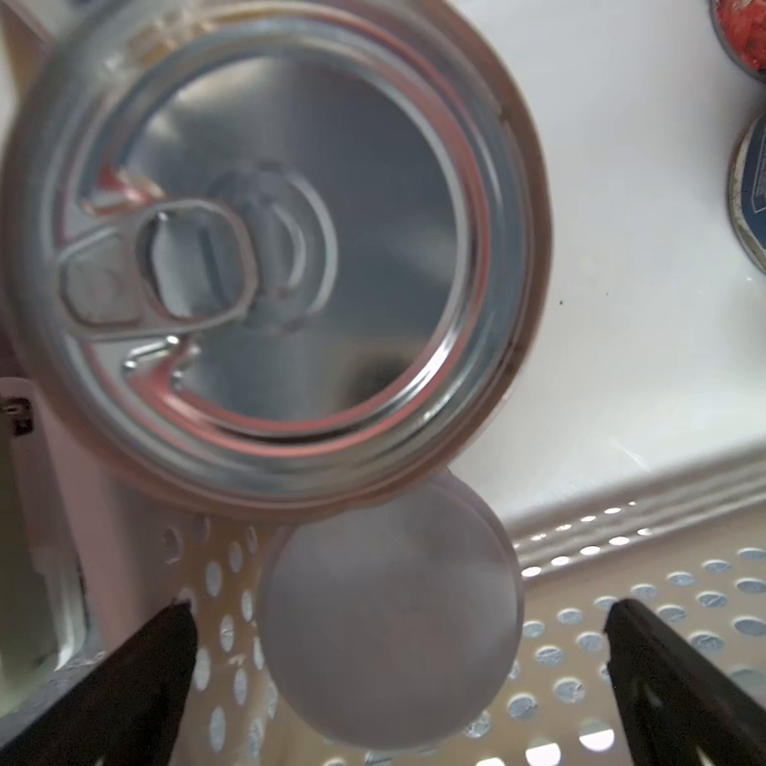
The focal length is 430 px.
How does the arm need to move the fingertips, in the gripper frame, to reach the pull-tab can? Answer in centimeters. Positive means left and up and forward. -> (+2.2, +7.3, +1.0)
